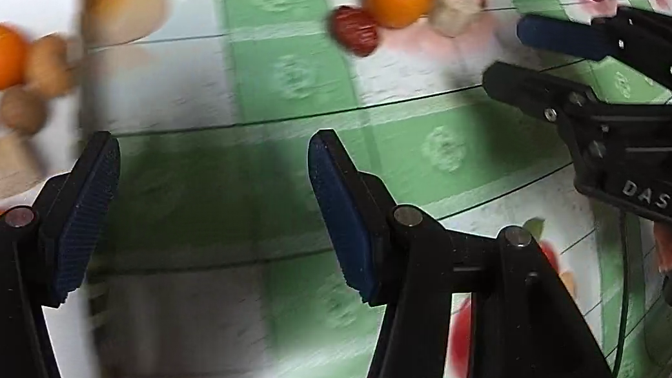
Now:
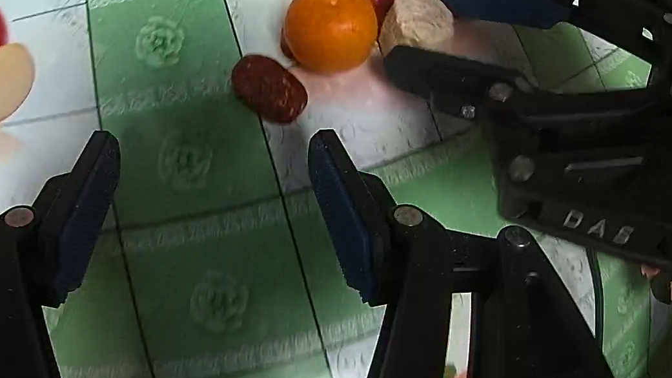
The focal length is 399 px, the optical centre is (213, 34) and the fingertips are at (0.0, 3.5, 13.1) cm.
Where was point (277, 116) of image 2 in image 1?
[360, 51]
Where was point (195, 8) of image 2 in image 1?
out of view
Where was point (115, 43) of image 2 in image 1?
out of view
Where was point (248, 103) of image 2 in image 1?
[340, 39]
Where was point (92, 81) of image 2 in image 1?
[219, 16]
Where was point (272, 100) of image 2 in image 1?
[357, 39]
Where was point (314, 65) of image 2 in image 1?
[383, 22]
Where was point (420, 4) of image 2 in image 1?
out of view
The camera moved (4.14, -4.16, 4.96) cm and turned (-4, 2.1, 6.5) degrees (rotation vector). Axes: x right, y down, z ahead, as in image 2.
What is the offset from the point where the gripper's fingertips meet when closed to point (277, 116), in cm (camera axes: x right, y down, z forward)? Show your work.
Match in image 1: (360, 51)
Lens distortion: small
With the camera's turn undone = (360, 51) rotated by (4, -2.1, -6.5) degrees = (343, 7)
Parallax in y = 7 - 116 = -109 px
Pixels from centre = 7 - 34 = -27 px
Depth = (focal length * move down - pixels from centre * move ahead) / parallax = (399 * (-4.16) - (-27) * 4.96) / (-109) = (-1659.84 - (-133.92)) / (-109) = -1525.92 / (-109) = 14.0 cm
Right of the camera = (x - centre x) * depth / focal length = (277 - 213) * 14.0 / 399 = 2.2 cm
Down from the camera = (y - centre y) * depth / focal length = (116 - 34) * 14.0 / 399 = 2.9 cm
From the fingertips = (right, down, depth) - fingertips = (2.2, 2.9, 14.0) - (0.0, 3.5, 13.1) = (2.2, -0.6, 0.9) cm
Between the fingers? maybe
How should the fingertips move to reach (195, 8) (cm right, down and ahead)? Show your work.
Match in image 1: out of view, so can't triangulate
Depth by eye: about 16.5 cm
Right of the camera = (x - centre x) * depth / focal length = (195 - 213) * 16.5 / 399 = -0.7 cm
Down from the camera = (y - centre y) * depth / focal length = (8 - 34) * 16.5 / 399 = -1.1 cm
From the fingertips = (right, down, depth) - fingertips = (-0.7, -1.1, 16.5) - (0.0, 3.5, 13.1) = (-0.7, -4.6, 3.4) cm
Between the fingers? no
